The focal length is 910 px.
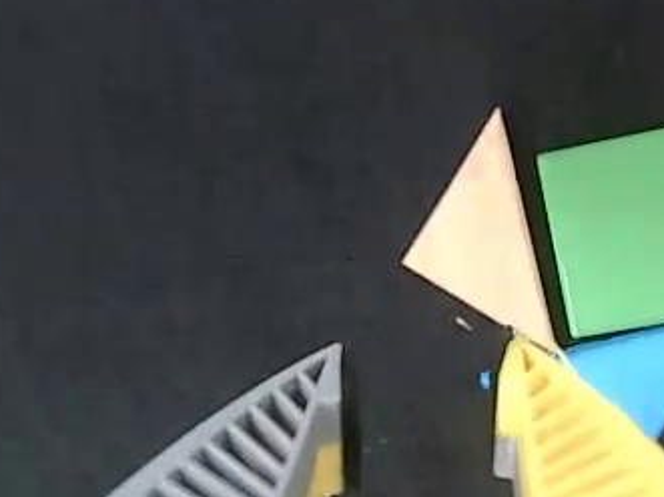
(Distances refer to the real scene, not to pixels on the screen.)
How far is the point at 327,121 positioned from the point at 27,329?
0.077m

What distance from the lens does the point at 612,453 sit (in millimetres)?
105

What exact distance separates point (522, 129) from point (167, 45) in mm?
70

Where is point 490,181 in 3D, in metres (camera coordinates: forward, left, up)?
(0.167, -0.029, 0.012)

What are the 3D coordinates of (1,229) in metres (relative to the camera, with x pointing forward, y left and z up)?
(0.192, 0.067, 0.004)

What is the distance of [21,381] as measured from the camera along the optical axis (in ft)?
0.642

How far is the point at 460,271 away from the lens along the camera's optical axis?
17.1cm

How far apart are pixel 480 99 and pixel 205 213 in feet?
0.191

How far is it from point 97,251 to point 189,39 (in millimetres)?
47

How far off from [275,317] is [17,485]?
0.068 metres

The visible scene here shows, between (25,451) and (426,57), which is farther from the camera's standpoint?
(25,451)

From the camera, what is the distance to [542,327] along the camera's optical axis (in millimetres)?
169

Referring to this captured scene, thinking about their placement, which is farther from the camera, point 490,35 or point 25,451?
point 25,451

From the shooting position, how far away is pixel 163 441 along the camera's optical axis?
191 mm

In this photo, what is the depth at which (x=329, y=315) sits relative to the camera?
0.179 m

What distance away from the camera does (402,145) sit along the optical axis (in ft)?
0.566

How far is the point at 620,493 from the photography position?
0.319 feet

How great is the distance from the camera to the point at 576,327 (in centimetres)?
16.6

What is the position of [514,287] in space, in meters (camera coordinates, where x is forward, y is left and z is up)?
(0.169, -0.034, -0.007)

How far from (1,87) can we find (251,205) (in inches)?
2.22
